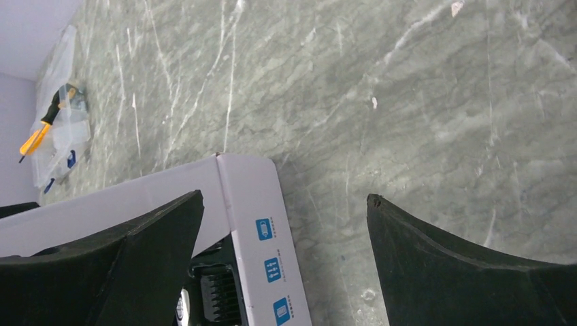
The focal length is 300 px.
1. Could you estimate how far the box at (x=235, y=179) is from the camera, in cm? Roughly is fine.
approximately 21 cm
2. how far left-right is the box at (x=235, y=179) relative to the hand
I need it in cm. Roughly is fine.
left: 4 cm
